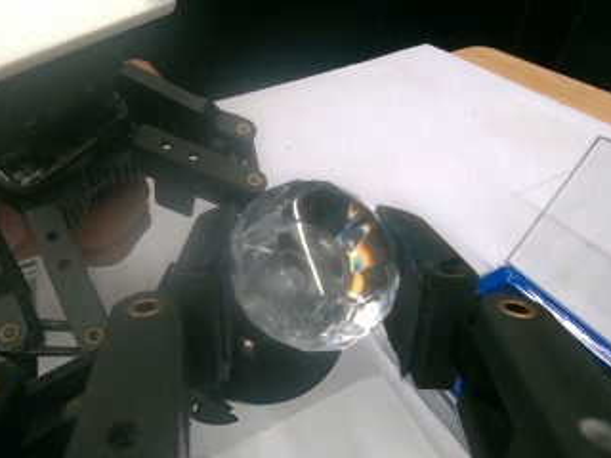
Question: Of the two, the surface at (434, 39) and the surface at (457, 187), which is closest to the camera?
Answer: surface at (457, 187)

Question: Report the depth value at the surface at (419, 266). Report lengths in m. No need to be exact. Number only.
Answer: 0.08

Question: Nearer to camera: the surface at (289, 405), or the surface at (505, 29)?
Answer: surface at (289, 405)

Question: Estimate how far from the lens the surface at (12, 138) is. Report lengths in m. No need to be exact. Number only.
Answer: 0.12

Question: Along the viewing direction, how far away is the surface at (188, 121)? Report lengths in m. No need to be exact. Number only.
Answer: 0.16

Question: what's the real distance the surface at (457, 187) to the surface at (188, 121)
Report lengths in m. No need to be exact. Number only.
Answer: 0.24

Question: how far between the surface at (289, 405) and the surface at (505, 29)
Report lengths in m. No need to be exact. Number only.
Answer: 1.43

